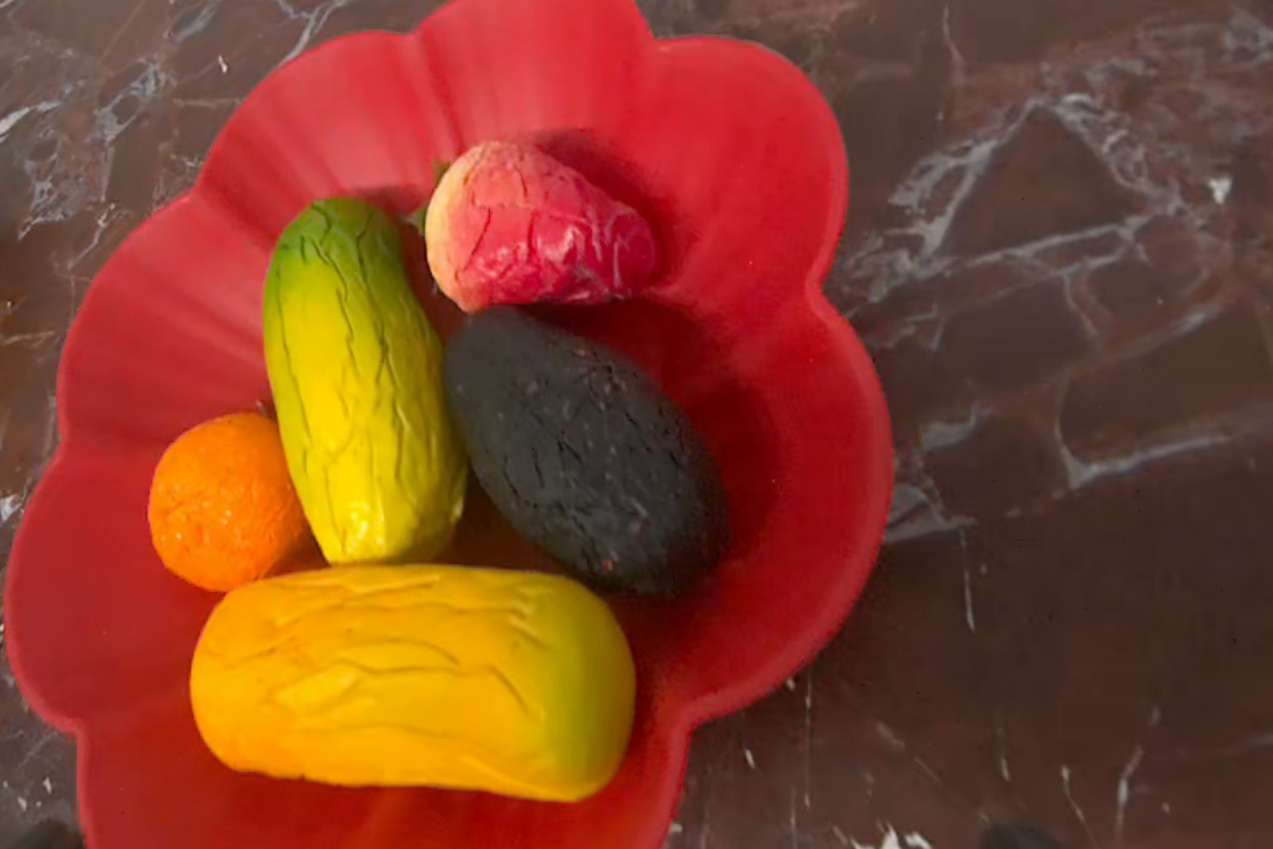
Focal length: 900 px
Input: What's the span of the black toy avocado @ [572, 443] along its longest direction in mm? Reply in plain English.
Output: Around 86 mm, longest side.
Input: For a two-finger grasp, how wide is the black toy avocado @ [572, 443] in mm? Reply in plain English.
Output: 45 mm
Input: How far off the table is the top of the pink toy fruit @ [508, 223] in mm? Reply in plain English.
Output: It reaches 50 mm.
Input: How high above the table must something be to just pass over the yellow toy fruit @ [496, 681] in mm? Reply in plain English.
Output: It reaches 56 mm.
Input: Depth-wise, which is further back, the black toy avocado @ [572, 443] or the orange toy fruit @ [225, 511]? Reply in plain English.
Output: The orange toy fruit is further.
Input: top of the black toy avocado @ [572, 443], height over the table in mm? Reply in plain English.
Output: It reaches 53 mm.
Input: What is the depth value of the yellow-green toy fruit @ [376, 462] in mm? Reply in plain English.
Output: The depth is 231 mm.
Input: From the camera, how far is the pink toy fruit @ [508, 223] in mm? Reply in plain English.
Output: 244 mm or so.
